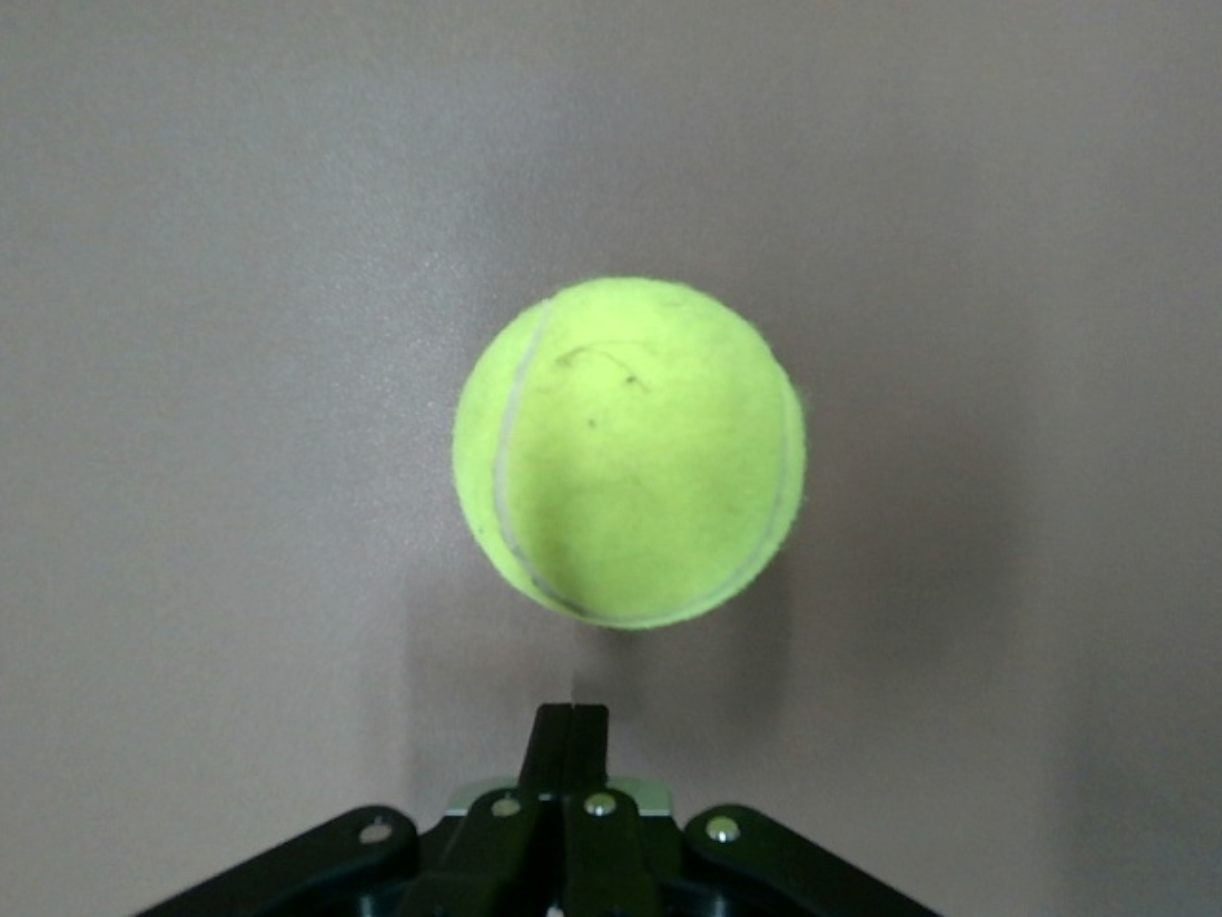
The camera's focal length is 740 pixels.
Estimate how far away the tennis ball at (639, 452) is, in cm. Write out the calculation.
Real span ≈ 6.2 cm
Edge pixels: (453, 452), (804, 452)
Span in the image = 804 − 453 = 351 px
Distance from the camera = focal length × real span ÷ span in the image = 740 × 6.2 ÷ 351 = 13.1 cm
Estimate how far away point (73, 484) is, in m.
0.166
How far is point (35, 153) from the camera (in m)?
0.160
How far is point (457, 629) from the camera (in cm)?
17.1
